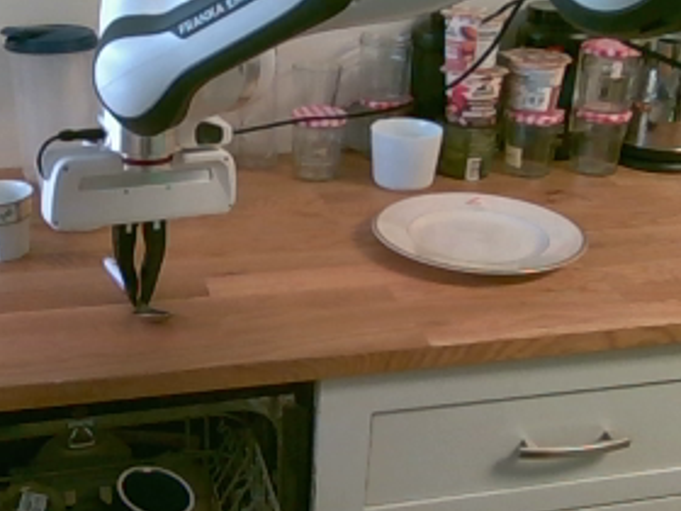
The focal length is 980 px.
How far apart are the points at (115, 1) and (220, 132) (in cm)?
16.6
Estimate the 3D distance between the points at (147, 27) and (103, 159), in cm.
19.9
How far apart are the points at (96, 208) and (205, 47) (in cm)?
26.4
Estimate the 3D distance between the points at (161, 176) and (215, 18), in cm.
26.6
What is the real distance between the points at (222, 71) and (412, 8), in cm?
15.2
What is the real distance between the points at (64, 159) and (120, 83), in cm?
16.4
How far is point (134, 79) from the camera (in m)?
0.788
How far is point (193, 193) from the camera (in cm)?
100.5
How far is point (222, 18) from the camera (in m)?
0.743
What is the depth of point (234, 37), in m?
0.743
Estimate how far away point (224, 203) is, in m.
1.024
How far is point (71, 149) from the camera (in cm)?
94.9
